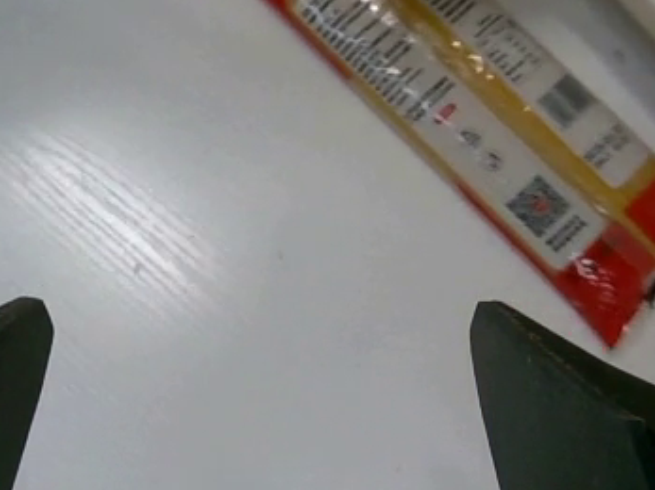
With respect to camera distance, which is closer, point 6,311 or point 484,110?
point 6,311

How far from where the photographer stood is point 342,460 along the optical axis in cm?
35.9

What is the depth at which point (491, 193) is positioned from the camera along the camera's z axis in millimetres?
370

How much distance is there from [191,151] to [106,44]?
0.077 m

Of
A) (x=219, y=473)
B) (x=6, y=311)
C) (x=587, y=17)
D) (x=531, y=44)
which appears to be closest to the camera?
(x=6, y=311)

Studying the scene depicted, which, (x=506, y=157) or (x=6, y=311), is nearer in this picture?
(x=6, y=311)

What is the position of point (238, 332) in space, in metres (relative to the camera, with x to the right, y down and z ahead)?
(-0.044, 0.043, 0.366)

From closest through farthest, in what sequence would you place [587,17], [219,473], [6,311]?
[6,311], [219,473], [587,17]

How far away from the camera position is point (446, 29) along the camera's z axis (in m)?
0.376

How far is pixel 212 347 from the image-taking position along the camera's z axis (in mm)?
364

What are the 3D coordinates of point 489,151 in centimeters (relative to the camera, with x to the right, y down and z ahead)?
(7.9, -4.6, 36.8)

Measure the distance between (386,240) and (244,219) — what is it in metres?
0.073

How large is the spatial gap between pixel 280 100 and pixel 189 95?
0.048 metres

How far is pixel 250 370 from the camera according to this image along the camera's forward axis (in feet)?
1.191

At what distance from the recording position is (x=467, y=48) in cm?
37.5

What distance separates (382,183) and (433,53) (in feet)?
0.232

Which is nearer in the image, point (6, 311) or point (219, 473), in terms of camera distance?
point (6, 311)

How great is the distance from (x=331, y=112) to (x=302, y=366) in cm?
13.3

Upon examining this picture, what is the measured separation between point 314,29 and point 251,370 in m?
0.178

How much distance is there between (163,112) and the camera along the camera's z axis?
15.11 inches

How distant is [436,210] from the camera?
0.386m

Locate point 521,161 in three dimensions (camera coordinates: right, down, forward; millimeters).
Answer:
(95, -41, 368)

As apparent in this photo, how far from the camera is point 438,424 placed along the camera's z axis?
366mm
